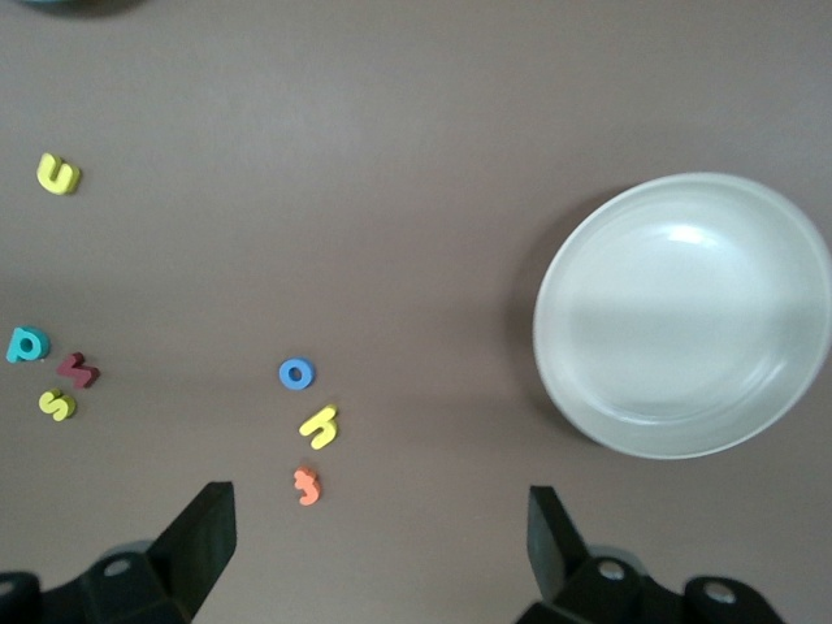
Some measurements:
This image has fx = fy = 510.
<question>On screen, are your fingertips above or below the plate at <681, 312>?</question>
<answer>below</answer>
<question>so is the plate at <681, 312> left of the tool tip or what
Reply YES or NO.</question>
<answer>NO</answer>
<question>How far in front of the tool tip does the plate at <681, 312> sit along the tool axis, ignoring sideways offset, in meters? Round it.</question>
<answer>about 0.20 m</answer>
